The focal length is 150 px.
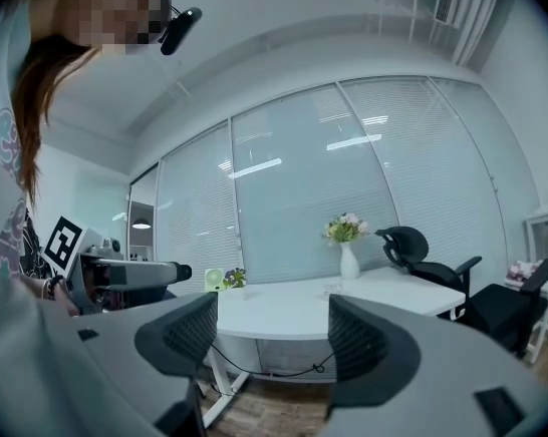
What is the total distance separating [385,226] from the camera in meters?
0.81

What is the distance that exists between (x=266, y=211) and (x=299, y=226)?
0.26 metres

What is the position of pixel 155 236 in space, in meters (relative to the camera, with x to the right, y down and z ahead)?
(-1.320, 0.187, 1.411)

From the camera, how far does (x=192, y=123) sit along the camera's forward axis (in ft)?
5.03

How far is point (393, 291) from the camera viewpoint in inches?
16.47

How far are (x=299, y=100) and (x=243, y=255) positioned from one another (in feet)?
4.60

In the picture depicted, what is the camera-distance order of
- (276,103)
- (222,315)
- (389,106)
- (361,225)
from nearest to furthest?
(222,315), (361,225), (389,106), (276,103)

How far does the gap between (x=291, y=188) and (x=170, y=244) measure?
1.28 metres

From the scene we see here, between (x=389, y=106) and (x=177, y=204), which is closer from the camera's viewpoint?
(x=389, y=106)

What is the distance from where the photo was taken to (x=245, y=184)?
1.16m

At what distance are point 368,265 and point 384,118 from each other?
1.10 metres

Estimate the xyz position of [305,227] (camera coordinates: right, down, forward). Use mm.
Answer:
(206, 55, 969)

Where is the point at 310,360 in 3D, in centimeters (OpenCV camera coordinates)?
(23.7, 89.5, 72.4)

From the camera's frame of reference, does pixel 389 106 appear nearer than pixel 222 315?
No

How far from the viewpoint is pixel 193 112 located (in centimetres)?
158.3

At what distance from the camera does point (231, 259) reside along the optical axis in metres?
1.08

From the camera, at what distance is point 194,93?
1689mm

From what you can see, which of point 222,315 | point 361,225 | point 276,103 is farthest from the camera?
point 276,103

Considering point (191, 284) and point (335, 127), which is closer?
point (335, 127)

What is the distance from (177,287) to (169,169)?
132.3 cm

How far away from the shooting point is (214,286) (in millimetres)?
896

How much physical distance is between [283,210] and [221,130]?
1094mm

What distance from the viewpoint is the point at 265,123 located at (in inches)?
47.86
